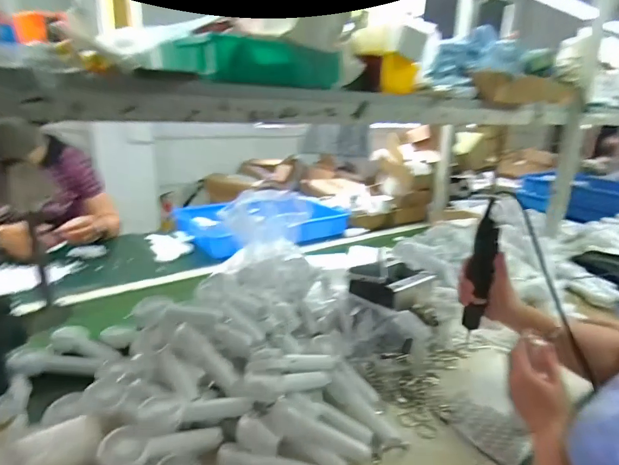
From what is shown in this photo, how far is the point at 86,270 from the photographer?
1110 mm

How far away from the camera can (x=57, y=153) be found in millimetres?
1331

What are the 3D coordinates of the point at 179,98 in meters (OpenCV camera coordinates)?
(-0.183, -0.189, 0.563)

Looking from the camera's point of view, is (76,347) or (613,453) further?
(76,347)

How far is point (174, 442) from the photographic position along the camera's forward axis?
51.9 centimetres

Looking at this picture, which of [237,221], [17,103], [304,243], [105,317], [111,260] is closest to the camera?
[17,103]

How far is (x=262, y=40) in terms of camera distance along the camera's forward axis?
596 mm

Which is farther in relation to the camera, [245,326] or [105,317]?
[105,317]

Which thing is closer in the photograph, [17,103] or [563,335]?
[17,103]

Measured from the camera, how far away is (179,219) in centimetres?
140.8

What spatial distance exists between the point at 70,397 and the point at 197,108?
1.607 ft

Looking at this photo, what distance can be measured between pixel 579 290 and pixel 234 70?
3.510 feet

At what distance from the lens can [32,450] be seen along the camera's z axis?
1.633ft

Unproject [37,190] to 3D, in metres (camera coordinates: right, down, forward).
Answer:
(-0.312, -0.048, 0.458)

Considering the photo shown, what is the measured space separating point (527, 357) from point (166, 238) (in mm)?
1086

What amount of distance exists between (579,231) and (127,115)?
5.286 ft

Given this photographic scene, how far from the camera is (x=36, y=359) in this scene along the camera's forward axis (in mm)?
693

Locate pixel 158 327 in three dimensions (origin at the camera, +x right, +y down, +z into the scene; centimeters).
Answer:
(-24.0, 15.1, 63.7)

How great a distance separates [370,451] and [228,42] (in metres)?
0.61

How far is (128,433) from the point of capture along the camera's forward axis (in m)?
0.51

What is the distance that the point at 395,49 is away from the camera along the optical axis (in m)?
0.80

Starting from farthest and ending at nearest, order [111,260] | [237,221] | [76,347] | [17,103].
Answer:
1. [111,260]
2. [237,221]
3. [76,347]
4. [17,103]

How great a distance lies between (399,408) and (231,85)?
58.5cm
